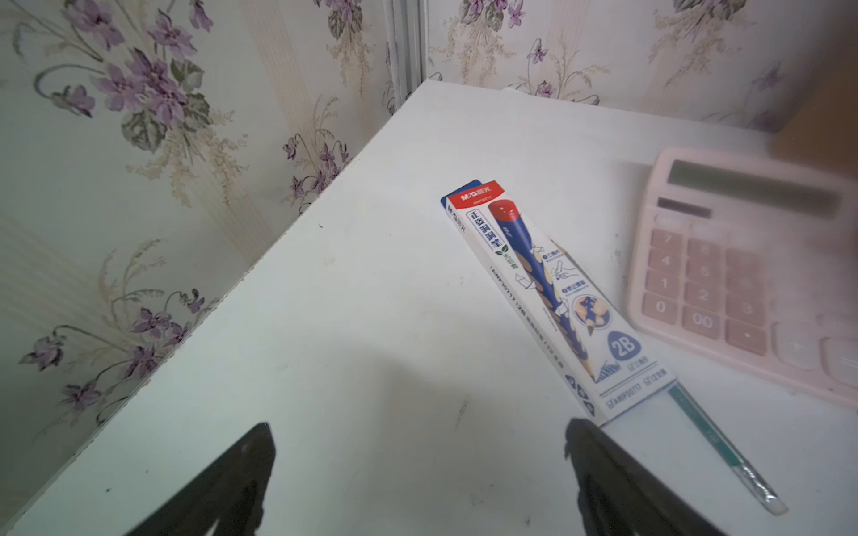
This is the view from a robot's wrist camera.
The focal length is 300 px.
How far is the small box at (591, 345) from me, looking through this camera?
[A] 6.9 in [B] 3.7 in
[A]
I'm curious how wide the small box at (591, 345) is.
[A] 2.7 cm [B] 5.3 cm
[B]
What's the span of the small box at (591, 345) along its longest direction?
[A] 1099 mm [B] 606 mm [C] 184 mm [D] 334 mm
[C]
